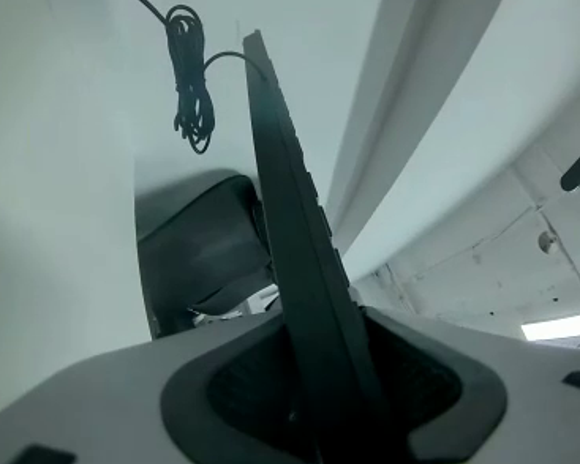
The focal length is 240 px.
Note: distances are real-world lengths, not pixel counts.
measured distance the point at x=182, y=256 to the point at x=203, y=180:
9.0 inches
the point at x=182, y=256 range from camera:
27.4 inches
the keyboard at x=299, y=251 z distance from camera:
4.2 inches
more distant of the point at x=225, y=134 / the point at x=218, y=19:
the point at x=225, y=134
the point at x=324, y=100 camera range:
19.6 inches
